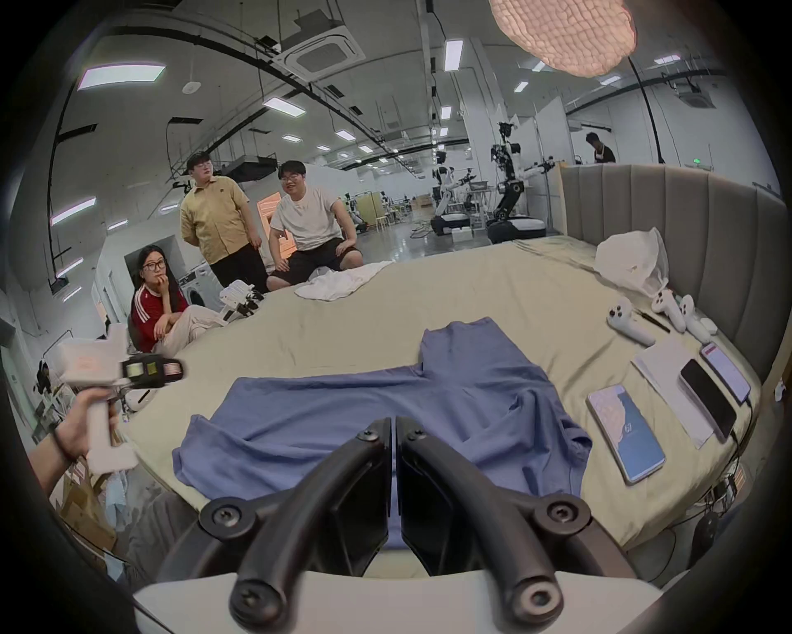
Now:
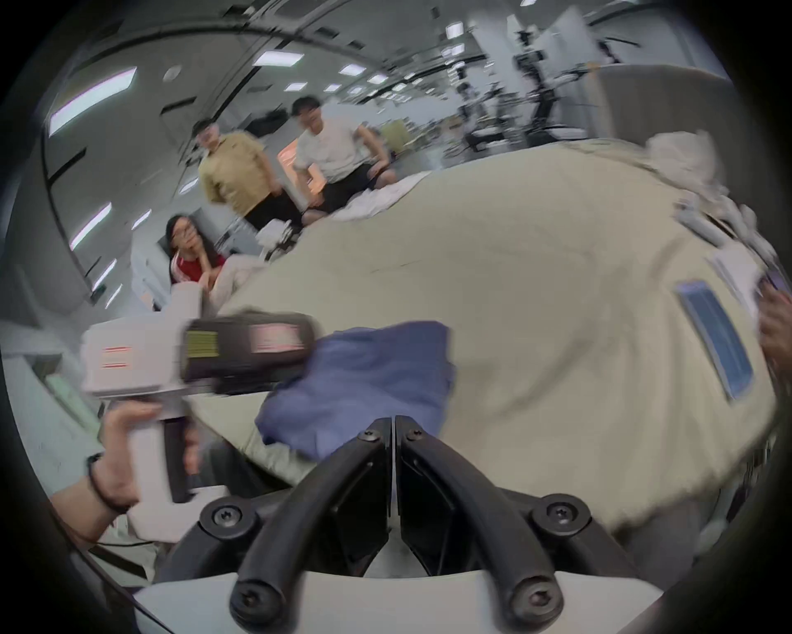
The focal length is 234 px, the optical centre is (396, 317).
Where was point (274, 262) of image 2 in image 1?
[232, 323]
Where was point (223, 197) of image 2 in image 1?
[198, 238]
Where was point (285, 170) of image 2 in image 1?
[262, 221]
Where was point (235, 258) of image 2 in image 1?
[196, 308]
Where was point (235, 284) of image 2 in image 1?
[192, 335]
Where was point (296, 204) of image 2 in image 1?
[264, 263]
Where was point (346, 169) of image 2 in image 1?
[317, 240]
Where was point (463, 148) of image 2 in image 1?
[429, 230]
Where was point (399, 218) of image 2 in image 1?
[355, 310]
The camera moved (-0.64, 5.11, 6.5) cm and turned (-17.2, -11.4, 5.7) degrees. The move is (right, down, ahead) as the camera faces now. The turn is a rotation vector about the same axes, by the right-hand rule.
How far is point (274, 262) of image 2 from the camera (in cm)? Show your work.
Same point in image 1: (232, 323)
Lens distortion: too large to triangulate
Depth ≈ 106.2 cm
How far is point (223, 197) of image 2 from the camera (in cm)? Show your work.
Same point in image 1: (198, 238)
Lens distortion: too large to triangulate
Depth ≈ 139.4 cm
